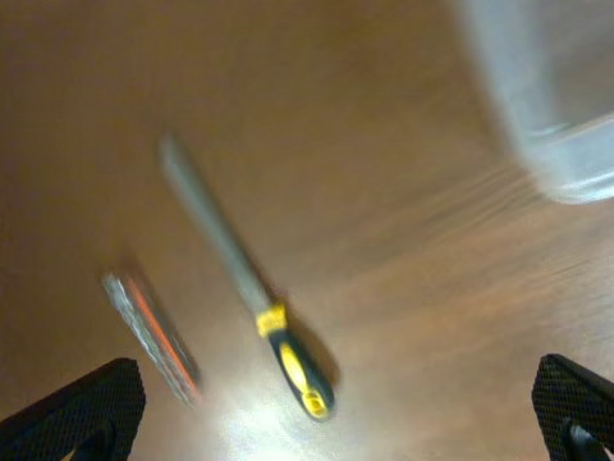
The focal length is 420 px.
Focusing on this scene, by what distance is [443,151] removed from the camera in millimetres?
290

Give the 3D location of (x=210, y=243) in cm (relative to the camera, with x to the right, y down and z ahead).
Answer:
(-7.6, 1.1, 33.8)

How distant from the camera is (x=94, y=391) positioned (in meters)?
0.08

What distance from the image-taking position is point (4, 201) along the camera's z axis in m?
0.35

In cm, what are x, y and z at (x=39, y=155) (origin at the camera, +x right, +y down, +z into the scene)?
(-20.6, -5.8, 33.8)

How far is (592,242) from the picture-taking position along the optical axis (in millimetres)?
292

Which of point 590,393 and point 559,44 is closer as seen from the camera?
point 590,393

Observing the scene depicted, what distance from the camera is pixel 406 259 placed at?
0.32 metres

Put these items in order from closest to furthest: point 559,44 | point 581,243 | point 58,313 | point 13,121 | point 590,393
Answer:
1. point 590,393
2. point 559,44
3. point 581,243
4. point 13,121
5. point 58,313

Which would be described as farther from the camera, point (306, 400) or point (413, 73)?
point (306, 400)

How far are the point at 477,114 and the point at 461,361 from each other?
0.20 metres

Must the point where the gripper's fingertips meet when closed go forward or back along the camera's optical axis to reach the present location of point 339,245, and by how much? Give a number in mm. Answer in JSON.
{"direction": "forward", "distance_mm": 227}

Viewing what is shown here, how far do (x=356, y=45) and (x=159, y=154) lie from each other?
0.17 m

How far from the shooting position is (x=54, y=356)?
0.39 metres

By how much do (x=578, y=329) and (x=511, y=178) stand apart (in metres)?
0.14

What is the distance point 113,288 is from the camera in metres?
0.36

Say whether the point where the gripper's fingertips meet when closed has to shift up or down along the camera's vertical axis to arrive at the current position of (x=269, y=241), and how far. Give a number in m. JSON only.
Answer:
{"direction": "up", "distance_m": 0.025}

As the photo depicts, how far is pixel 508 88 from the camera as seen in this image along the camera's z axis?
0.27m

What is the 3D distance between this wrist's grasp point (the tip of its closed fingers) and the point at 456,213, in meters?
0.24

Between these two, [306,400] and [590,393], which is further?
[306,400]

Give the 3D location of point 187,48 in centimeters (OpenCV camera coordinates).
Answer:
(-8.3, -12.7, 29.7)

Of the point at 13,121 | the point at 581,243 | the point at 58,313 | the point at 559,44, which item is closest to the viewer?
the point at 559,44

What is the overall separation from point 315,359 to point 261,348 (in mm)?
47

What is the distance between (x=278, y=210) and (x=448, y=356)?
0.18 meters

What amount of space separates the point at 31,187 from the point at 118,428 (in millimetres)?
323

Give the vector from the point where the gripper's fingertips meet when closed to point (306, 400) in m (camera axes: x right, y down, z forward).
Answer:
(-0.007, 0.112, 0.264)

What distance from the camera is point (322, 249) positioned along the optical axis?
1.066 ft
